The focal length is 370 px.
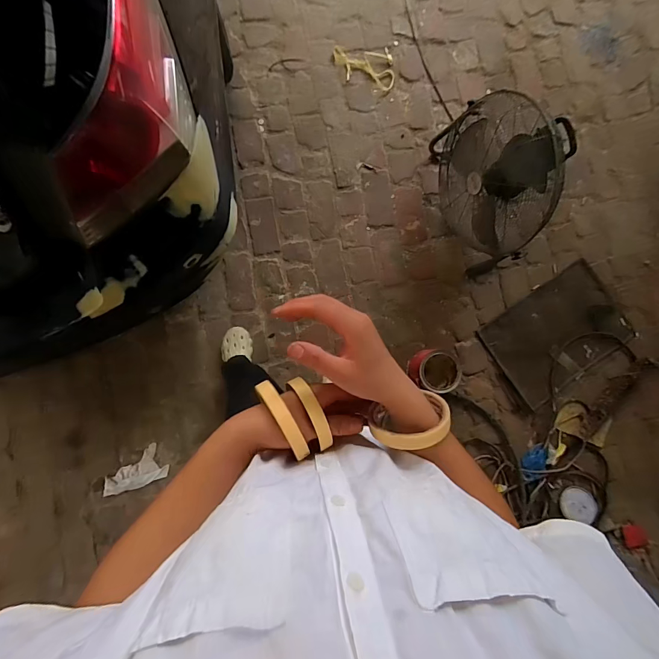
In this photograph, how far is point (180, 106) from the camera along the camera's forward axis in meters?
0.651

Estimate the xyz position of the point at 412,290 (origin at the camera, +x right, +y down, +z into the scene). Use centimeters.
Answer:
(33.5, -15.8, 147.0)

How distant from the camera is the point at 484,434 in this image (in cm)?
146.6

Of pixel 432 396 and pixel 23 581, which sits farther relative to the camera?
pixel 23 581

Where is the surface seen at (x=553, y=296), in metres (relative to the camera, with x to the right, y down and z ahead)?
(0.938, -0.138, 1.534)

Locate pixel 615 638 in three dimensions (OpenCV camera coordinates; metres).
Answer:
(0.160, 0.173, 0.205)

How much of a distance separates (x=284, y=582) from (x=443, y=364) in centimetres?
131.9

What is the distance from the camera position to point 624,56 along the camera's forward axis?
151.4cm

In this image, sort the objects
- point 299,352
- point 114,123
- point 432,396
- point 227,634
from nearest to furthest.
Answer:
point 227,634 < point 299,352 < point 432,396 < point 114,123

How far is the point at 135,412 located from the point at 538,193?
163.5 centimetres

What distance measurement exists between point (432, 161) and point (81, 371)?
1599mm

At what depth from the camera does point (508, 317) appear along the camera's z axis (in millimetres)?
1658

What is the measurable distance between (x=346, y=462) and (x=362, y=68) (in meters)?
1.646

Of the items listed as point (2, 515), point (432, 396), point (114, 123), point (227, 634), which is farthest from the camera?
point (2, 515)

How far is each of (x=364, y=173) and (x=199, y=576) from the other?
58.75 inches

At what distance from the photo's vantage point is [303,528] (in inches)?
9.97

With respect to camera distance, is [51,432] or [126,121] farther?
[51,432]

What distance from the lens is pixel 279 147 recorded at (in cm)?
145.8

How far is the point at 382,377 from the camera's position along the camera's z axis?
367mm

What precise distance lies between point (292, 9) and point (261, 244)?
0.979 metres

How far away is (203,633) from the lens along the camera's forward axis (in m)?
0.187

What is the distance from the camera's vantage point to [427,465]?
1.200ft

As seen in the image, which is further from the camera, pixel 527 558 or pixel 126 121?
pixel 126 121
